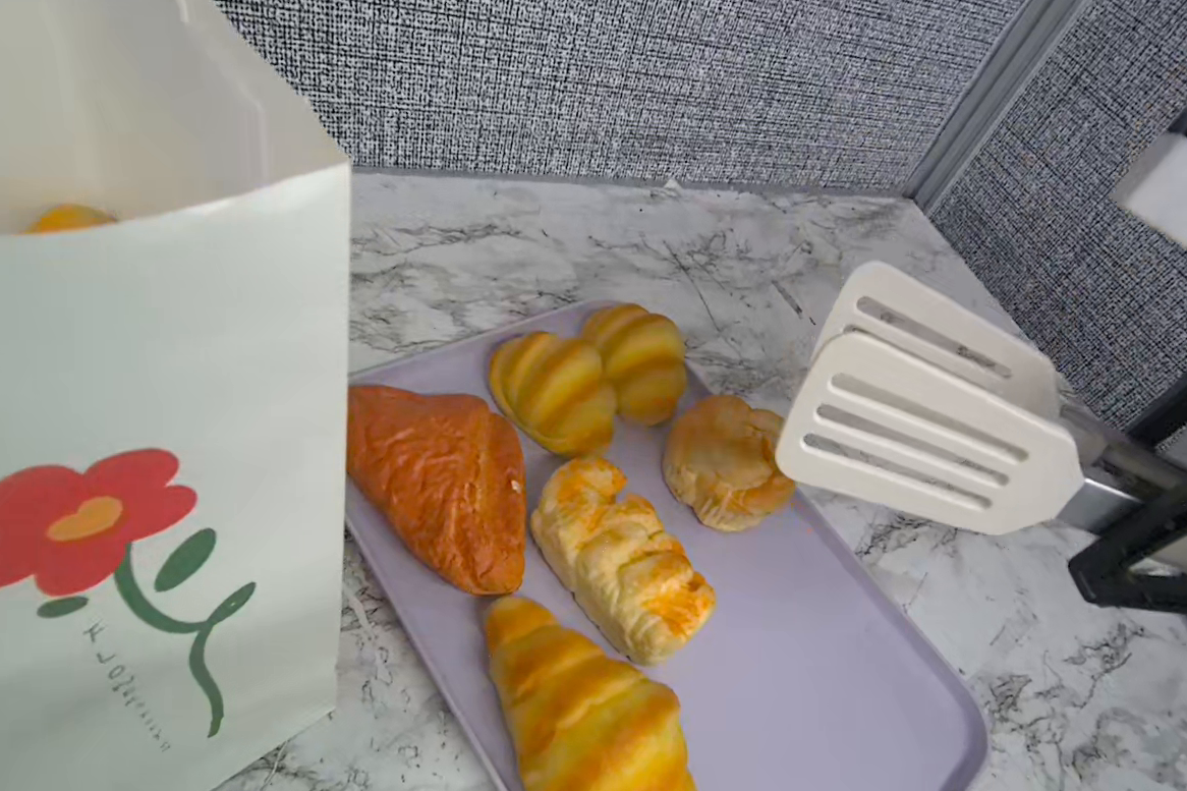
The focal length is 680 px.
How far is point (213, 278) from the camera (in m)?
0.11
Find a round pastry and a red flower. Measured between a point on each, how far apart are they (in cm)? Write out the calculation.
Round pastry: pixel (722, 473), depth ≈ 41.2 cm
Red flower: pixel (64, 520), depth ≈ 12.8 cm
Offset in the image plane ≈ 17.8 cm
Depth offset = 41.2 - 12.8 = 28.4 cm
Total distance = √(offset in the image plane² + depth offset²) = √(17.8² + 28.4²) = 33.5 cm
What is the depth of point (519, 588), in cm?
37.6
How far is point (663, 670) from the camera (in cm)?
37.4
